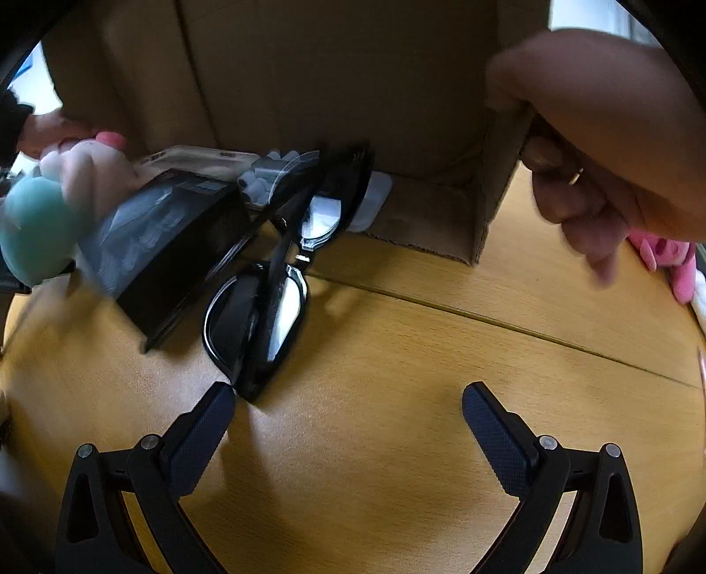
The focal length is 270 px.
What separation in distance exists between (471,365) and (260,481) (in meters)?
0.109

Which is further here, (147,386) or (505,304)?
(505,304)

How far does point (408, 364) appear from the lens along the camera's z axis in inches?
4.76

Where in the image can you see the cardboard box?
[336,75]

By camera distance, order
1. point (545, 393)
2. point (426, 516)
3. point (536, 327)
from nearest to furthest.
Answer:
point (426, 516)
point (545, 393)
point (536, 327)

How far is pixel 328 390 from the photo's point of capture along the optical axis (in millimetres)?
114

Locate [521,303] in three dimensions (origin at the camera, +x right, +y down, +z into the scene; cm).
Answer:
(10.5, -0.1, 14.3)

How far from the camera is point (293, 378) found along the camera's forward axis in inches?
4.64

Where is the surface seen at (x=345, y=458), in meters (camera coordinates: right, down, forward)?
(-0.002, 0.061, 0.096)

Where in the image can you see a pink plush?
[684,282]

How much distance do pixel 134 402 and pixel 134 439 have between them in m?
0.021

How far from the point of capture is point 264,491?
0.088 meters

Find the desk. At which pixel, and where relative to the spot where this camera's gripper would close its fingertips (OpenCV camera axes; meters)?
(397, 353), offset (0.021, -0.013, -0.005)

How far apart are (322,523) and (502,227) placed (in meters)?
0.224

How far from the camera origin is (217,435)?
0.084 m

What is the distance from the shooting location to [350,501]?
0.280 feet

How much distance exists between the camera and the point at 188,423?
6.9cm

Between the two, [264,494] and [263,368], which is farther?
[263,368]

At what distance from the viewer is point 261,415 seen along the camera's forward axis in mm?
108

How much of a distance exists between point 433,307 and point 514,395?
0.211ft

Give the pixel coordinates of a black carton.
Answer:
[159, 247]

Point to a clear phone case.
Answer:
[199,159]
